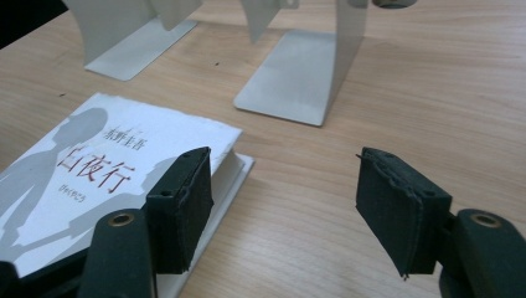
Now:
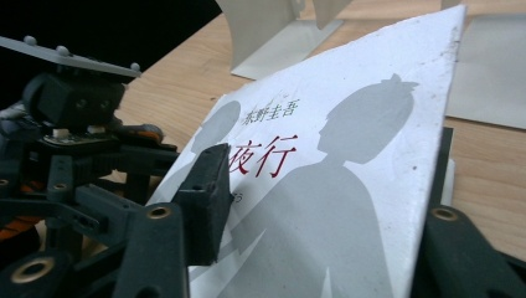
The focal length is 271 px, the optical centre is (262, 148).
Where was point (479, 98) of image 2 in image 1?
[272, 97]
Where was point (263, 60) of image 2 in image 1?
[119, 56]
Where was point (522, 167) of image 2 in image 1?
[284, 147]
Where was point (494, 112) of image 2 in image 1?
[277, 107]
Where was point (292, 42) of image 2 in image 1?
[149, 40]
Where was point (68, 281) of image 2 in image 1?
on the gripper
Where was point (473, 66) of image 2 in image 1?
[274, 71]
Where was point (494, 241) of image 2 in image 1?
[256, 201]
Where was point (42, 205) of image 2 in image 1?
out of view
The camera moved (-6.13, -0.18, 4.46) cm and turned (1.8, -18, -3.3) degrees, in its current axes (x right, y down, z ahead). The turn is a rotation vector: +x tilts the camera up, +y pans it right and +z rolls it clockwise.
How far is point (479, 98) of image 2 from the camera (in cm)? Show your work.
Same point in image 1: (272, 97)
Lens distortion: small
With the camera's turn undone = (272, 97) rotated by (-1.8, 18, 3.3) degrees = (364, 106)
Disparity in x = 364 - 479 = -115 px
Pixels from centre = 364 - 262 = 102 px
Depth = (focal length * move right - pixels from centre * move ahead) / disparity = (271 * (-6.13) - 102 * 4.46) / (-115) = (-1661.23 - 454.92) / (-115) = -2116.15 / (-115) = 18.4 cm
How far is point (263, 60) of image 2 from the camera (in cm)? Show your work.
Same point in image 1: (119, 56)
Lens distortion: small
With the camera's turn undone = (119, 56) rotated by (-1.8, 18, 3.3) degrees = (220, 69)
Disparity in x = 220 - 263 = -43 px
Pixels from centre = 220 - 262 = -42 px
Depth = (focal length * move right - pixels from centre * move ahead) / disparity = (271 * (-6.13) - (-42) * 4.46) / (-43) = (-1661.23 - (-187.32)) / (-43) = -1473.91 / (-43) = 34.3 cm
